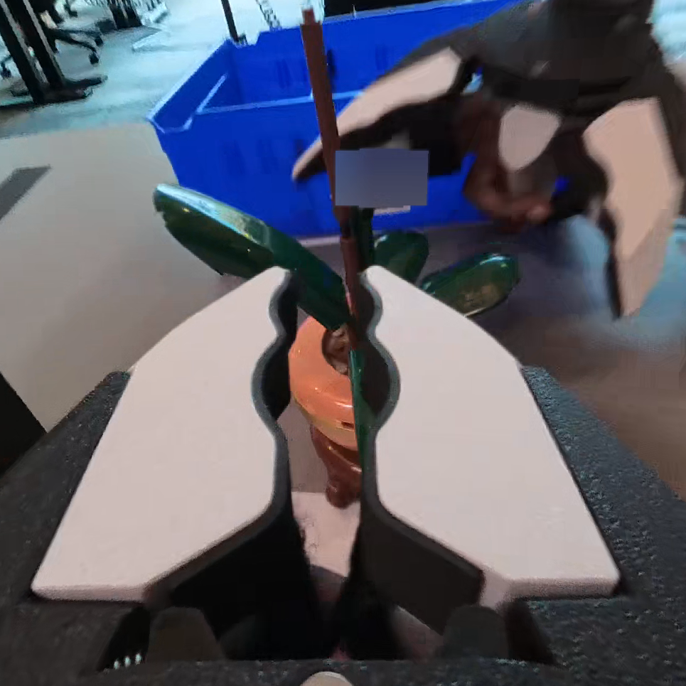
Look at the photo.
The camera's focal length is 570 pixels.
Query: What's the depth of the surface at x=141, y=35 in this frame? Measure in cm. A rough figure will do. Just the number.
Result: 362
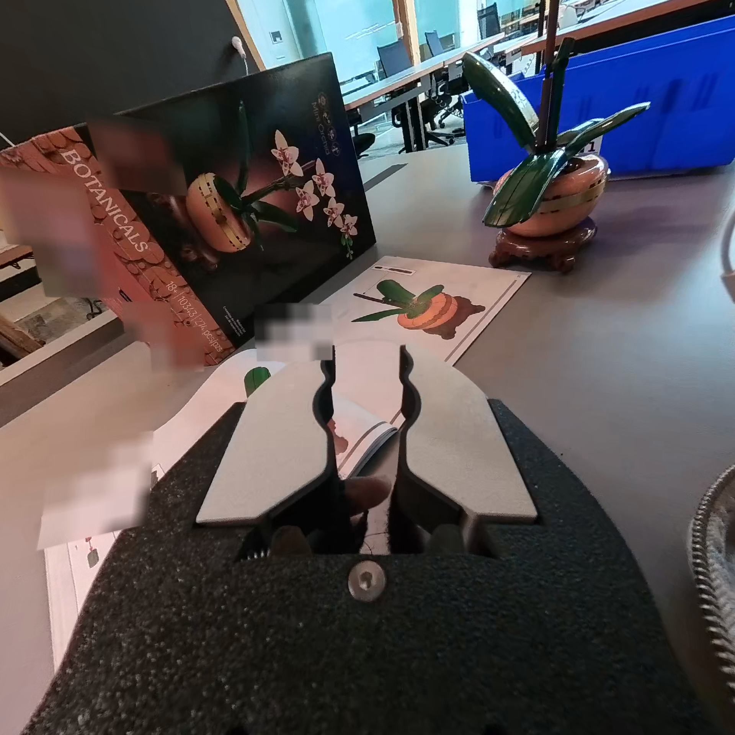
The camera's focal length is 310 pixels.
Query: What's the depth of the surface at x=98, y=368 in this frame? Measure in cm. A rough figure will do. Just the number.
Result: 37
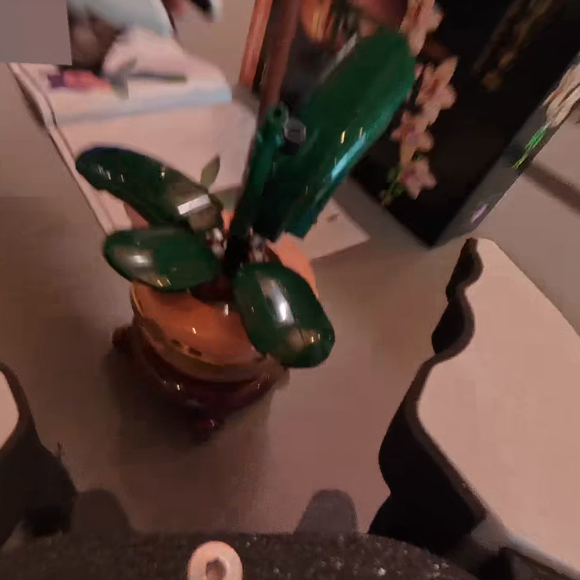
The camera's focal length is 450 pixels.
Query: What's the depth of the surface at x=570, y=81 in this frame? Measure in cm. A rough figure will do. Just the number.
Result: 27
